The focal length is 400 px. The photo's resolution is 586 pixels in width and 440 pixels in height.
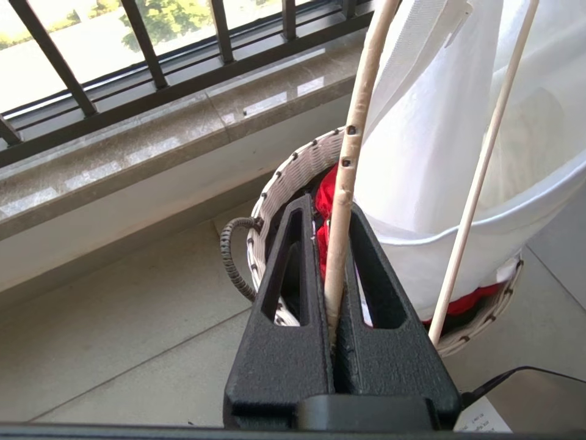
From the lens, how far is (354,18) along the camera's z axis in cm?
77.0

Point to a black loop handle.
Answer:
[227,257]

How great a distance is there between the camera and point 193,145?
0.720 m

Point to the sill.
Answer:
(77,171)

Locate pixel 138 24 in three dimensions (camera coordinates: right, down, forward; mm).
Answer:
(-233, -295, 594)

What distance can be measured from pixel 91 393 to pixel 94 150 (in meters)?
0.475

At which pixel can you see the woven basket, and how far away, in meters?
(292, 177), 0.638 meters

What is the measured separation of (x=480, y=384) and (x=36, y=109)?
95.5cm

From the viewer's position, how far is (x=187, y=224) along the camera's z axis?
0.915 meters

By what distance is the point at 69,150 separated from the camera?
2.314ft

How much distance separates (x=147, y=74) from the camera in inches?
27.89

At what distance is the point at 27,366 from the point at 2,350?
6.9 centimetres

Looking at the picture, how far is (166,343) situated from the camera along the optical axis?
814mm

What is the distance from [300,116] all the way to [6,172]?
544mm

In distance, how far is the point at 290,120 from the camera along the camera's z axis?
2.587 ft

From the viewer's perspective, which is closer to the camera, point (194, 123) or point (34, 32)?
point (34, 32)

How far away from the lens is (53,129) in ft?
2.152

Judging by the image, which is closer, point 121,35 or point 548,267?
point 121,35

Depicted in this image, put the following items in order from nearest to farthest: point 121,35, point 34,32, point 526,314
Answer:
1. point 34,32
2. point 121,35
3. point 526,314

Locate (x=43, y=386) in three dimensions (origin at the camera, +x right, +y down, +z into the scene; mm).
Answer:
(-502, 334, 773)
